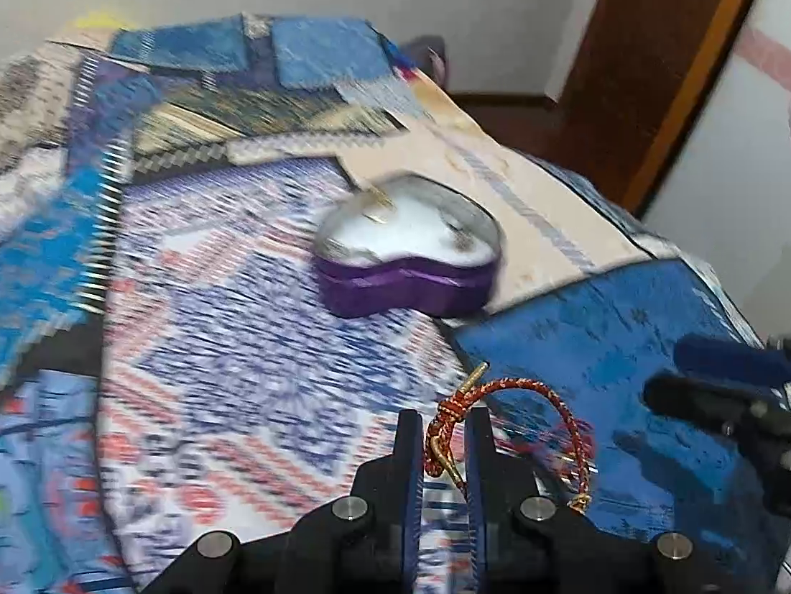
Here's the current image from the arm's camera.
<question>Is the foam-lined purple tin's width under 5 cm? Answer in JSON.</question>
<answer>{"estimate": false}</answer>
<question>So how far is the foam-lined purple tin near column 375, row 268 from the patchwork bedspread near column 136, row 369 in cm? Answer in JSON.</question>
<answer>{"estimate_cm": 12.6}</answer>
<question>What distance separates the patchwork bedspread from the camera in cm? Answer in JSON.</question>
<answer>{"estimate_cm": 16.6}</answer>
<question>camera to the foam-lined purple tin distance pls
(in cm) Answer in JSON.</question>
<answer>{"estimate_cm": 21.0}</answer>
